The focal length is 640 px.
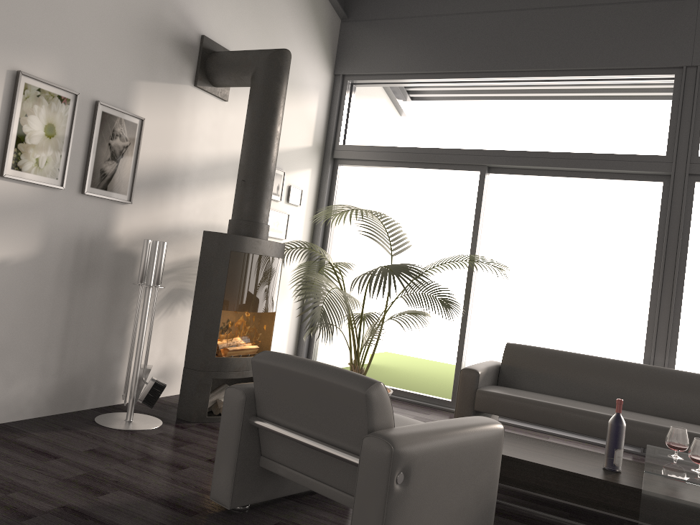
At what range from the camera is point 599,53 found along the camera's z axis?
531cm

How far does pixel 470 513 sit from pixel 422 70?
4.42 m

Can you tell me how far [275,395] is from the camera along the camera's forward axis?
104 inches

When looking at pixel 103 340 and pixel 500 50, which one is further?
pixel 500 50

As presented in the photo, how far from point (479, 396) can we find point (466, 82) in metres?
3.05

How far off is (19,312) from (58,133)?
3.41ft

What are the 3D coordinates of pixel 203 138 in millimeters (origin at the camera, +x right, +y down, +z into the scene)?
(-1107, -933, 4769)

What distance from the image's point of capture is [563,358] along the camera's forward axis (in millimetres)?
4895

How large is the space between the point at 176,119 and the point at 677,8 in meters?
4.04

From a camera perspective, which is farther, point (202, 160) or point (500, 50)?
point (500, 50)

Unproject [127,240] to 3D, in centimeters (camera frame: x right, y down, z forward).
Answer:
(-148, -15, 422)

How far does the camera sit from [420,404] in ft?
18.9

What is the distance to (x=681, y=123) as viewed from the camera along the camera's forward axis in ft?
16.5

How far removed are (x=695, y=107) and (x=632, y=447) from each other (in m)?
2.73

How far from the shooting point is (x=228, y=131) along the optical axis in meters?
5.03

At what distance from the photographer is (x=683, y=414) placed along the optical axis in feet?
14.6

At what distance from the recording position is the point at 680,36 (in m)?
5.05

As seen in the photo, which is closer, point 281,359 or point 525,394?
point 281,359

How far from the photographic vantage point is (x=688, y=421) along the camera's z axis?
442 cm

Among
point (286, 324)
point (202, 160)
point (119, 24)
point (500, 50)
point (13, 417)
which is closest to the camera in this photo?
point (13, 417)

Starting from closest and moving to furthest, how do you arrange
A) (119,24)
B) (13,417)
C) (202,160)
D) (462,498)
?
(462,498), (13,417), (119,24), (202,160)

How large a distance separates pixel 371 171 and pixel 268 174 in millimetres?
3185

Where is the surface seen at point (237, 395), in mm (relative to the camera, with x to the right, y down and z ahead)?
(-483, 568, 2738)
